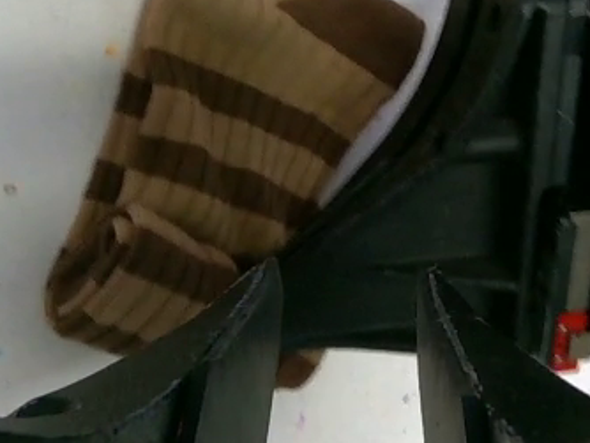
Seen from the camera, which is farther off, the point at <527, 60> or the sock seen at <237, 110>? The sock seen at <237, 110>.
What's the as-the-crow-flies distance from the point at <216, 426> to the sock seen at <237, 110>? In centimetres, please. About 12.4 cm.
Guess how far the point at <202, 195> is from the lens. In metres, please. About 0.194 m.
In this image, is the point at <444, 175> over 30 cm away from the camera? No.
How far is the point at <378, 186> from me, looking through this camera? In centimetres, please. About 18.4 cm.
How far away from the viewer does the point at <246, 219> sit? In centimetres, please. About 20.5 cm.
